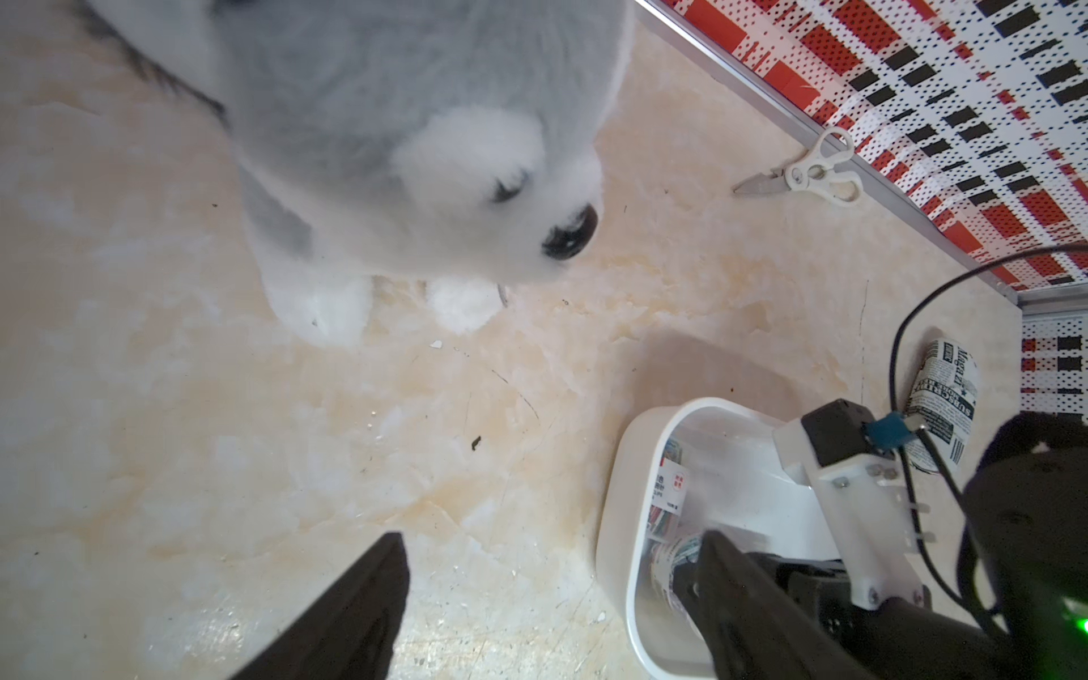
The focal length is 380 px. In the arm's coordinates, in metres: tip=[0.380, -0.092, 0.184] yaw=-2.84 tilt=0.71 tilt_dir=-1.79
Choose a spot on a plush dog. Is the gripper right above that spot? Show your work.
Plush dog: pixel (411, 118)
Spot straight below the gripper: (449, 452)
Offset right in the image ≈ -0.036 m
Offset up in the image ≈ 0.083 m
Image right, in the arm's axes = (cos(yaw), sin(yaw)) = (cos(-2.84), sin(-2.84)) = (-0.955, -0.297)
Image up, in the arm's axes = (-sin(yaw), cos(yaw)) = (0.297, -0.955)
Move = offset right · image right + offset up · image up = -0.036 · (-0.955, -0.297) + 0.083 · (0.297, -0.955) = (0.059, -0.069) m
Target = tip + move = (0.380, -0.092) + (0.059, -0.069) = (0.439, -0.161) m
Distance to move = √(0.059² + (-0.069)²) = 0.091 m
Lined up (within 0.02 m)? 0.091 ≥ 0.02, so no
